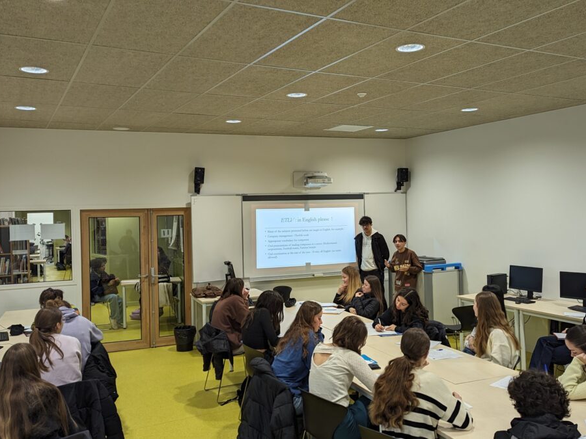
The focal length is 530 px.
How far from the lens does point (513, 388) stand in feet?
8.30

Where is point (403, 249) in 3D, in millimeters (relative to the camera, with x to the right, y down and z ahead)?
(1635, 444, 7793)

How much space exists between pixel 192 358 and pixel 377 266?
313 cm

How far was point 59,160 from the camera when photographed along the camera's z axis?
7.41 metres

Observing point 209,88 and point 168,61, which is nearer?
point 168,61

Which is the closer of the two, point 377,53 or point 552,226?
point 377,53

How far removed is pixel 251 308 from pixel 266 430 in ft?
7.18

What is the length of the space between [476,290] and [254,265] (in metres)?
3.40

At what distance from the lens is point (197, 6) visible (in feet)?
9.50

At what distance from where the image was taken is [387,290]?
9037mm

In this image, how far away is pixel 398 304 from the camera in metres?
5.16

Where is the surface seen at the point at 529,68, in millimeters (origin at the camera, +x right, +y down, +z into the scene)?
(1985, -1271, 4386)

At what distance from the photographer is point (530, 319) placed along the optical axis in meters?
6.95

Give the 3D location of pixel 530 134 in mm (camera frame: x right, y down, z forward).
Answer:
(3124, -1123, 6862)

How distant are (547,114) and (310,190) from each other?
3.74m

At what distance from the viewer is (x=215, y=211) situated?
26.5 ft

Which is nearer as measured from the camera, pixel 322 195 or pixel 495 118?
pixel 495 118

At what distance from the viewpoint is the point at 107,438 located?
3.79 m

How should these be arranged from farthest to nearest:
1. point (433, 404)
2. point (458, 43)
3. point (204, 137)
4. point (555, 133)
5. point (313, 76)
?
point (204, 137)
point (555, 133)
point (313, 76)
point (458, 43)
point (433, 404)

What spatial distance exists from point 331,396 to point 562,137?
4.82 m

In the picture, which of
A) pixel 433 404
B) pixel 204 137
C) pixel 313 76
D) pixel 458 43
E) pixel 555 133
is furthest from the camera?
pixel 204 137

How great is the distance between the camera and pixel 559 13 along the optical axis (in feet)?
10.1

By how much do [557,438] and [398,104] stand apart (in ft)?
14.1
